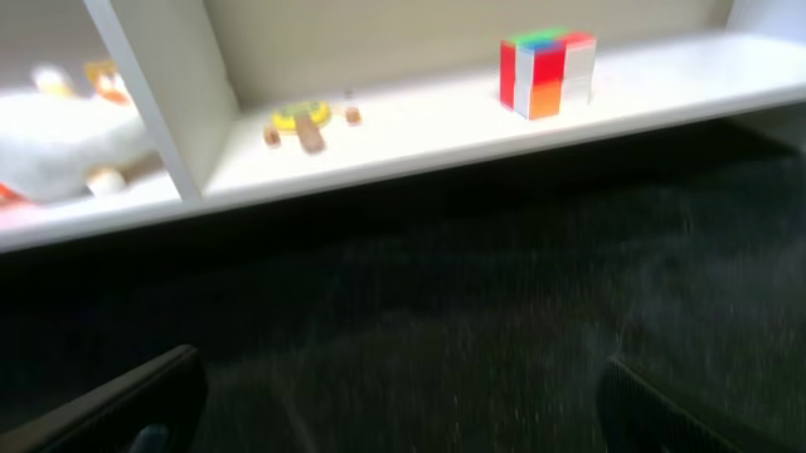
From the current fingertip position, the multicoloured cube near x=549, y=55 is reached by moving 9.8 centimeters to the right, 4.6 centimeters up and 23.5 centimeters forward.
